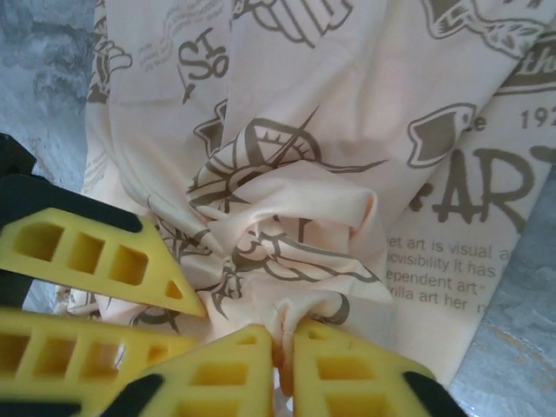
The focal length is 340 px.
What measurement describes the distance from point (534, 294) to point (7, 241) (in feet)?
0.56

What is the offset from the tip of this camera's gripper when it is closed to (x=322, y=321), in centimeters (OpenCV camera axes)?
(1.1, -0.4, 0.2)

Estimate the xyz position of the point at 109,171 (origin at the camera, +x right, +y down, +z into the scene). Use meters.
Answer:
(-0.117, -0.026, 0.233)

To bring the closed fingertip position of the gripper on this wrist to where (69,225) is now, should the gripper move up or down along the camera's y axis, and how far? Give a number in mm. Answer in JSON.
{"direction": "up", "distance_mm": 31}

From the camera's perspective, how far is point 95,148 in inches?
10.08

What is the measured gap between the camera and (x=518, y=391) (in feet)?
0.40

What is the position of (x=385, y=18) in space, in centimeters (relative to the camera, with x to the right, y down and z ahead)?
(4.6, -8.2, 14.5)

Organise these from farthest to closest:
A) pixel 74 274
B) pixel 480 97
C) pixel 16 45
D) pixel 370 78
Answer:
1. pixel 16 45
2. pixel 370 78
3. pixel 480 97
4. pixel 74 274

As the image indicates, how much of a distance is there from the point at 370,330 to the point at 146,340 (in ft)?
0.23

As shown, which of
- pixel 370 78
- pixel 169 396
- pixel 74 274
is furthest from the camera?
pixel 370 78

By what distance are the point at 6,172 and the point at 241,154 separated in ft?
0.28

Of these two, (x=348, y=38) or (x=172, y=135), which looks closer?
(x=348, y=38)

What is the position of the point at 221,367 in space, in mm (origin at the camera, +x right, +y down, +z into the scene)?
(-12, 34, 71)

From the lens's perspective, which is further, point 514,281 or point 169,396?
point 514,281

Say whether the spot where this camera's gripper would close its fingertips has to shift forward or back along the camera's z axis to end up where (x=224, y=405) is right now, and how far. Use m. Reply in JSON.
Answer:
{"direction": "back", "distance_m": 0.034}

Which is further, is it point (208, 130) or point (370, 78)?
point (208, 130)

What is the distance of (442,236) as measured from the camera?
0.452ft

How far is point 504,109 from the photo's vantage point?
128 millimetres

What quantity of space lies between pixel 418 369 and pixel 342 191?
0.07 meters

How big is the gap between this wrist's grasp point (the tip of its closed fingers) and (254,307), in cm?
1.3

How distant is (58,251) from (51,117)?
0.928 feet

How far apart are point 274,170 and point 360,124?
0.04m

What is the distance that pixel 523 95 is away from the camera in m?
0.12

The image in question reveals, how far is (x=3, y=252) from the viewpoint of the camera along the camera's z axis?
0.292ft

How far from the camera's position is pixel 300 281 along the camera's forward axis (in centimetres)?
11.3

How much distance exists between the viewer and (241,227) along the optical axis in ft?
0.41

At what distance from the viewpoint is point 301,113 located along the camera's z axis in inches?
5.62
